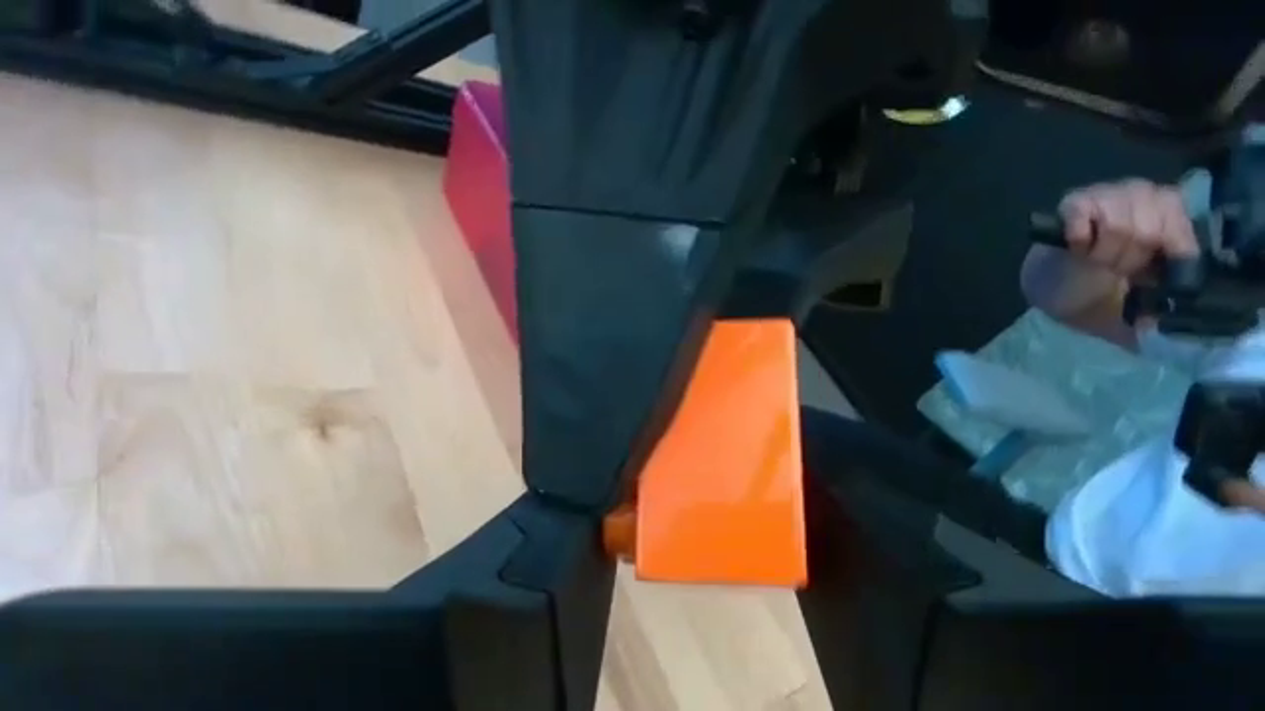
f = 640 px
If someone meant to list the red block at (477, 170) and the orange block at (722, 476) from right to left but mistakenly went left to right, which would they name first, the red block at (477, 170) or the orange block at (722, 476)? the red block
Trading the positions of the red block at (477, 170) and the orange block at (722, 476), which of them, the red block at (477, 170) or the orange block at (722, 476), moves to the right? the red block
